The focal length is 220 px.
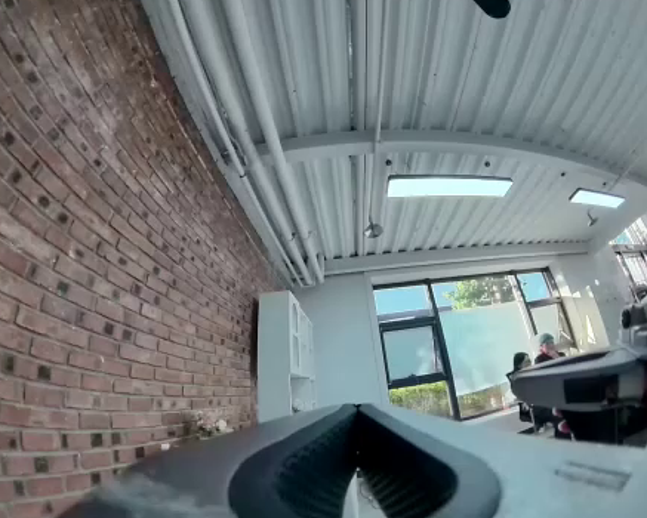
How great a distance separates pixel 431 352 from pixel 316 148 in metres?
2.92

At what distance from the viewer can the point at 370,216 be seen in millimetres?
2470

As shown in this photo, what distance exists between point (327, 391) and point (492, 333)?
2.62 m

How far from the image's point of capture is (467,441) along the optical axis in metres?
0.05

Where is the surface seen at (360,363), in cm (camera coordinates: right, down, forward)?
(43.6, 127.2, 249.6)

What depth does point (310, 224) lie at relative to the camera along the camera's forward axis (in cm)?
261.0

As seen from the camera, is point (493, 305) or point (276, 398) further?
point (493, 305)

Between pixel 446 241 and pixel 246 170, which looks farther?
pixel 446 241

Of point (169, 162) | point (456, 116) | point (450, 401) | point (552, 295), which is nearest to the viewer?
point (169, 162)

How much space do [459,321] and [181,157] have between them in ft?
11.98

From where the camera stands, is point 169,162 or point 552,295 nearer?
point 169,162

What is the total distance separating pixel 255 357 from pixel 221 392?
1.743 ft

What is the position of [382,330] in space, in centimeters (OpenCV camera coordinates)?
(84.3, 102.7, 300.0)

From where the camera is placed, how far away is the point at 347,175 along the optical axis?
82.35 inches

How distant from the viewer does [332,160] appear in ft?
6.38

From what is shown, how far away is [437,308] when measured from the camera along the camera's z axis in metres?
3.05

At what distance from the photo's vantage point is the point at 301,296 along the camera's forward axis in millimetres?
3059

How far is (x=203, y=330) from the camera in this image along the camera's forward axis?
1096 millimetres

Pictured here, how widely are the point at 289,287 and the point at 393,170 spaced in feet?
6.41

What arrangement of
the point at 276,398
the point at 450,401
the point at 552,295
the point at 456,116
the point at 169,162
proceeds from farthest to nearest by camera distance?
1. the point at 552,295
2. the point at 450,401
3. the point at 456,116
4. the point at 276,398
5. the point at 169,162

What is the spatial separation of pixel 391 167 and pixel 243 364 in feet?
6.72

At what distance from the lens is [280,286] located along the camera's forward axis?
2.63m

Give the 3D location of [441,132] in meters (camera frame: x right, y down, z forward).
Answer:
(0.934, -1.079, 1.594)
